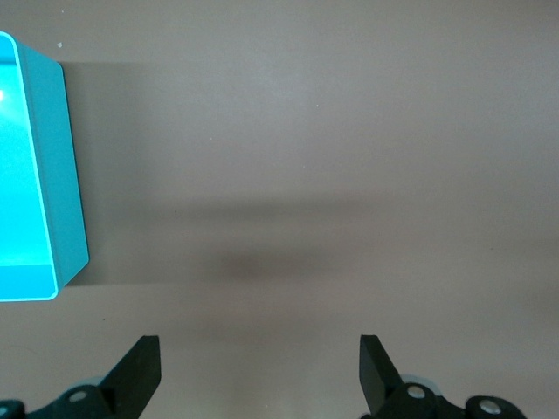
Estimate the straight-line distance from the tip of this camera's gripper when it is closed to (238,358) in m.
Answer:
0.477

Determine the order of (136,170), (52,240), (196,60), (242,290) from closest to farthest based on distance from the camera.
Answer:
(52,240) < (196,60) < (136,170) < (242,290)

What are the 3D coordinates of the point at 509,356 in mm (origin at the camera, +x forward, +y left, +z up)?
(619, -420, -265)

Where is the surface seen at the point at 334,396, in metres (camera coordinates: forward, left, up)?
(0.622, -0.096, -0.340)

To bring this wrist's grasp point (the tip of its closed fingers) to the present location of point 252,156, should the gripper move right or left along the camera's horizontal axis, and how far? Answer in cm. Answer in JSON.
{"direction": "left", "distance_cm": 3.4}

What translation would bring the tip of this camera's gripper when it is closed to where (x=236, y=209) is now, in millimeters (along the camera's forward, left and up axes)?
(369, 62, 68)

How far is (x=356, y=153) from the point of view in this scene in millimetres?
520

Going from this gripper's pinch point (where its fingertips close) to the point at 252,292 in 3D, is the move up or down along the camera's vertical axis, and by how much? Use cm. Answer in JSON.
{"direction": "down", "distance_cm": 7.1}

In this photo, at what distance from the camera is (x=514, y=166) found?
0.537m

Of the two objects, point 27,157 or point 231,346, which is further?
point 231,346

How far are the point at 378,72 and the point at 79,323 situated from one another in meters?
0.628

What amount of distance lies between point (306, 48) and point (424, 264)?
391mm

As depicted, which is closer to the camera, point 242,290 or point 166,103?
point 166,103

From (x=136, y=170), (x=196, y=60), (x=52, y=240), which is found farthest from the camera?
(x=136, y=170)

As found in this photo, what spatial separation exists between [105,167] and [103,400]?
0.477 m

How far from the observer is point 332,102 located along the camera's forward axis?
0.501 m

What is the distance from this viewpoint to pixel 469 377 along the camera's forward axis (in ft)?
2.054

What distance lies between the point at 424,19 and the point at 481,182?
263 mm

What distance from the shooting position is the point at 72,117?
491 millimetres

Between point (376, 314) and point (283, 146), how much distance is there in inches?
12.97

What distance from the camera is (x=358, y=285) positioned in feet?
1.876

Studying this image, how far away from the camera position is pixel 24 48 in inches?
15.40

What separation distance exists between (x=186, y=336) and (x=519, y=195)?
604 millimetres

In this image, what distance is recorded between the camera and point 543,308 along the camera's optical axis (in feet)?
1.966

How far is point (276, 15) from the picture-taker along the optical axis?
47.1cm

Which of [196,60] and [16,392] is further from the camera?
[16,392]

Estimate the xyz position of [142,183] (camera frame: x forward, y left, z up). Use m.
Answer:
(0.517, 0.214, 0.045)
